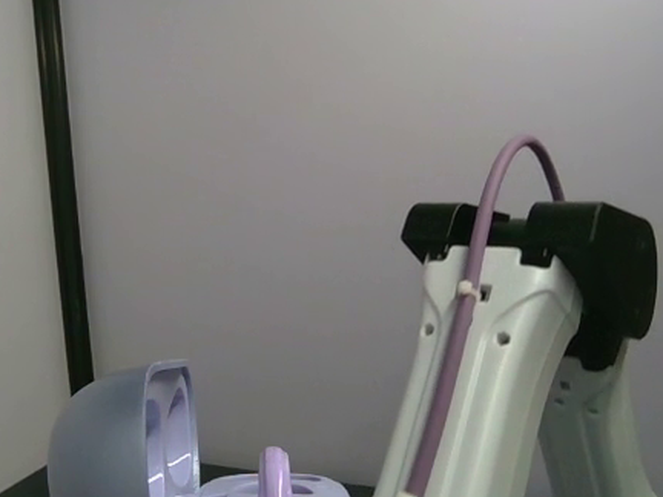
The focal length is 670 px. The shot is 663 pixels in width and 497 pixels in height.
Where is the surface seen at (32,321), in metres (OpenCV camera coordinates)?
(-0.449, 0.109, 0.968)

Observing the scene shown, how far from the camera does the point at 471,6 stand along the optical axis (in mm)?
799

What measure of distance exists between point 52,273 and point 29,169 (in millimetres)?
166

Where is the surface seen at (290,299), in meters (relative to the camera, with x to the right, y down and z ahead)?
(-0.059, 0.071, 0.926)

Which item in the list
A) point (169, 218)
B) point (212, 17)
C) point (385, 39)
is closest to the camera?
point (385, 39)

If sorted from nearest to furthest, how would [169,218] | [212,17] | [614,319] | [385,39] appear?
[614,319], [385,39], [212,17], [169,218]

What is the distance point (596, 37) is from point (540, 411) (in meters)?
0.59

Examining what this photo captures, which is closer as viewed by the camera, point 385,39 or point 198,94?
point 385,39

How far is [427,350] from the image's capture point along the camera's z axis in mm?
298

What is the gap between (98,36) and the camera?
3.175 feet

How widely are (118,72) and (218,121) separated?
18.3 cm

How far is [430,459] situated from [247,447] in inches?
29.72

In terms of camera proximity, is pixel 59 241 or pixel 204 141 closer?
pixel 204 141

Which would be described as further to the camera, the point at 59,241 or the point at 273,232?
the point at 59,241

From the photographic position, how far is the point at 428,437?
0.27 m

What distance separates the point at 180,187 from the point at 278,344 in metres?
0.27

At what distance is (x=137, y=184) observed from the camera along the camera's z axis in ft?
3.22

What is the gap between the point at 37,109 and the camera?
972mm

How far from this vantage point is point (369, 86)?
2.796 ft

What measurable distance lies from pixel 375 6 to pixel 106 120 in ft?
1.43

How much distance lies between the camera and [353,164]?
0.87m

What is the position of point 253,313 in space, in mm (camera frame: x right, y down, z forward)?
(-112, 92, 946)

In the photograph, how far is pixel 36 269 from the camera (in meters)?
0.97
